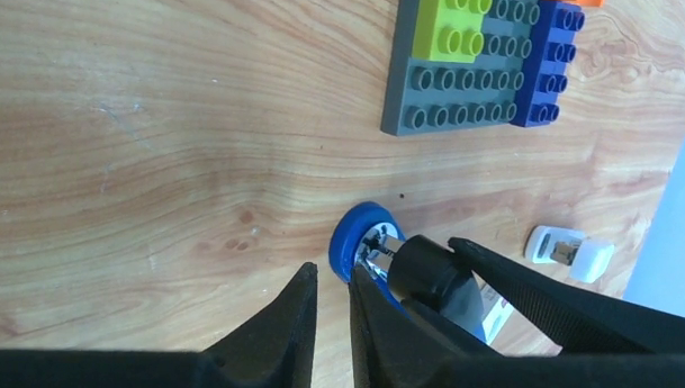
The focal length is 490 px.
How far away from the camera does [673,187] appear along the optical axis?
2.286ft

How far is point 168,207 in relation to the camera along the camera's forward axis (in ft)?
0.49

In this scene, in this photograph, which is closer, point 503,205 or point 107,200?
point 107,200

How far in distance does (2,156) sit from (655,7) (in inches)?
18.35

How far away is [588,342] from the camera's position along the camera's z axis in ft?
0.58

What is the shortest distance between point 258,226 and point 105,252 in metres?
0.06

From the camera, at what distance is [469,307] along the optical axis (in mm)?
205

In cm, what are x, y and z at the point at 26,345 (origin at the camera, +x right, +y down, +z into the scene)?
(-8.9, 4.3, 13.2)

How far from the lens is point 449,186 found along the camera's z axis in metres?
0.27

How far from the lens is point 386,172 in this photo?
222 mm

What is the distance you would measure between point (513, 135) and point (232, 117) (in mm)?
200

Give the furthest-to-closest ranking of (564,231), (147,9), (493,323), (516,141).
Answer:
1. (564,231)
2. (493,323)
3. (516,141)
4. (147,9)

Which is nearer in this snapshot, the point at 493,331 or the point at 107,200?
the point at 107,200

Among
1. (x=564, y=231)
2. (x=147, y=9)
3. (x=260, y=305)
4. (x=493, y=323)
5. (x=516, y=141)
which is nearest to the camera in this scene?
(x=147, y=9)

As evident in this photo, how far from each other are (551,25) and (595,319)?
0.498 feet

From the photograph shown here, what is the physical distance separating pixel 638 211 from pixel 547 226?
30.9cm

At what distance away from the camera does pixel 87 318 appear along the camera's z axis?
14.3 cm

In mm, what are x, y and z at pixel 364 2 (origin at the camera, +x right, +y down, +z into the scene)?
(8, -70, 181)

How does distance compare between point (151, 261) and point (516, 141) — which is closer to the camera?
point (151, 261)

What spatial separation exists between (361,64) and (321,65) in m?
0.02

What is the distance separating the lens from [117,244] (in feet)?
0.47

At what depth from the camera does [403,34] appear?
0.638ft

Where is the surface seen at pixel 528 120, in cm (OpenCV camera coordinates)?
(9.9, -3.9, 26.3)
